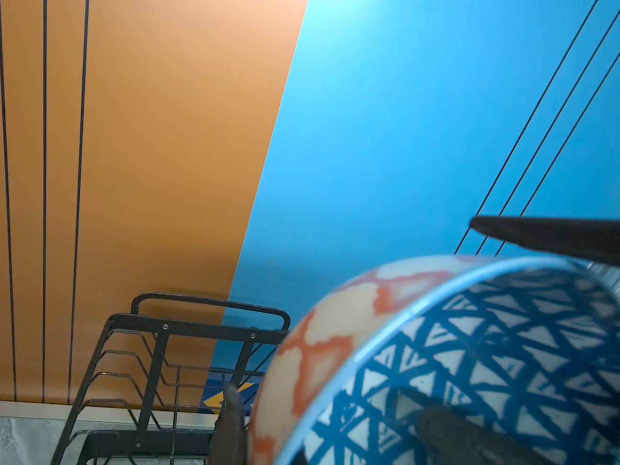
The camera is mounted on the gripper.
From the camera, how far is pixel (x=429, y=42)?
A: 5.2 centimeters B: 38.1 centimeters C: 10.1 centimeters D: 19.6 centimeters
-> B
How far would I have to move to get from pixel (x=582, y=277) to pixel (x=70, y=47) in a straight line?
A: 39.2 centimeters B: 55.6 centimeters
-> A
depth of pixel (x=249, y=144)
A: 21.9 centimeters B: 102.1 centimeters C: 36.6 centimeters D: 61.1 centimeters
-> C
